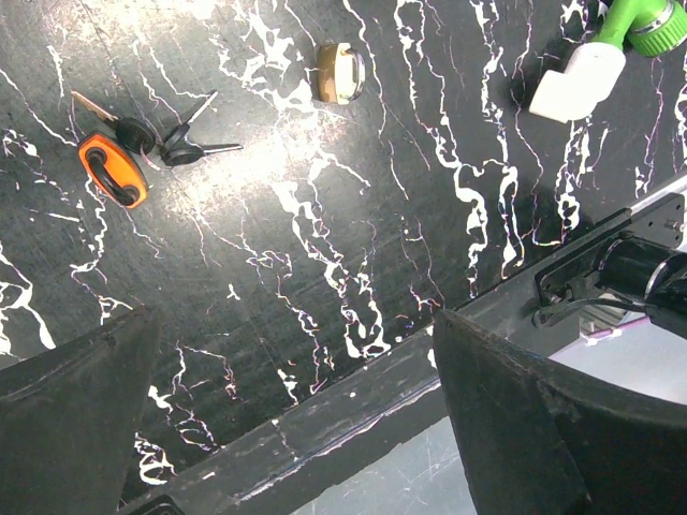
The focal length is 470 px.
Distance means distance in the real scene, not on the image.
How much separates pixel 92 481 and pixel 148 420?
289mm

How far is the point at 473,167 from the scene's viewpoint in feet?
1.334

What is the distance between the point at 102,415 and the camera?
10.2cm

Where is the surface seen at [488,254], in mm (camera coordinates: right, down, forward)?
(136, -2, 450)

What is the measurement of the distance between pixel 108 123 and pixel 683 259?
504 mm

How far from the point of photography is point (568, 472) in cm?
7.7

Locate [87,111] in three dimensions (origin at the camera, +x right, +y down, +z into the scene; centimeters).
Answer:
(-15.4, -8.8, 26.6)

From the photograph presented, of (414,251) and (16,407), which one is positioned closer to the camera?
(16,407)

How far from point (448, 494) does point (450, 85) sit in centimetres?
46.3

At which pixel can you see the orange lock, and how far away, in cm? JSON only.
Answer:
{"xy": [113, 171], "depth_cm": 24.4}

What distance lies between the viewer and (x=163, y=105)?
11.16 inches

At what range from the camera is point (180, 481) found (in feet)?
1.285

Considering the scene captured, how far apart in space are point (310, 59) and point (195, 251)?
155 millimetres

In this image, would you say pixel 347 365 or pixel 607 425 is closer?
pixel 607 425

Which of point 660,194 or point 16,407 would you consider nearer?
point 16,407

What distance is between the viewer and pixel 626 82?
447 mm

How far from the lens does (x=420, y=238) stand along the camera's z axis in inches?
16.10

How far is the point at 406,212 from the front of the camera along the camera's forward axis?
1.289ft
